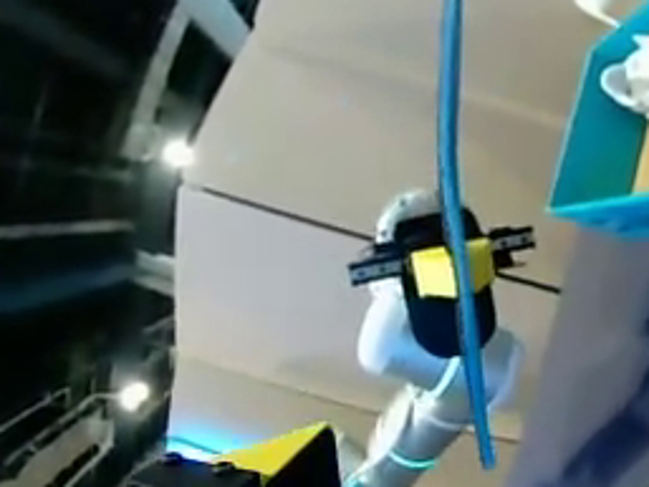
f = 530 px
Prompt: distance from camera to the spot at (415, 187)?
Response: 6.1ft

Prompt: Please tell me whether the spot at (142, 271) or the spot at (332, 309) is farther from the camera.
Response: the spot at (142, 271)

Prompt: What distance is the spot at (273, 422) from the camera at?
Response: 7.2ft

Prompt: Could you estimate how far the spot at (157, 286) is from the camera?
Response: 20.6ft

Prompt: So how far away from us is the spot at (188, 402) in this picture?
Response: 7.3ft

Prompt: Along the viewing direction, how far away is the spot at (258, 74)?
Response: 6.4ft

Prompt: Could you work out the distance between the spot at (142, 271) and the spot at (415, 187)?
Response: 16.8ft

